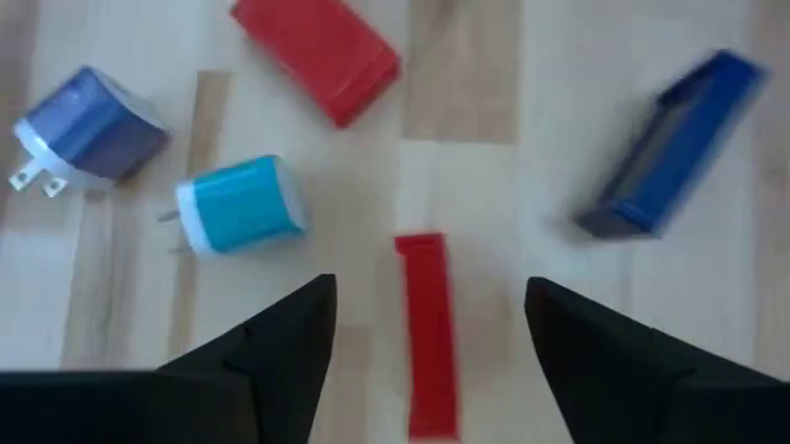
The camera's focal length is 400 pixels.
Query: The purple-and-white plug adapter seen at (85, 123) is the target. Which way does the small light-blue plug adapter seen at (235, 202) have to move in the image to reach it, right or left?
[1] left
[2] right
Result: 1
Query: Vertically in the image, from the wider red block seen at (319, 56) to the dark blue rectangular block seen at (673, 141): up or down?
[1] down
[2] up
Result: 1
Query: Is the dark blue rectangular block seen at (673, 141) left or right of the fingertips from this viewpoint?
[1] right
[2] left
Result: 1
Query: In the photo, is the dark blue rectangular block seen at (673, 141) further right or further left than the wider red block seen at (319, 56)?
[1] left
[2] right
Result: 2
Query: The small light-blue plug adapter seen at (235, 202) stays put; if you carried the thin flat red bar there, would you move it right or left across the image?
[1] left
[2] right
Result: 1
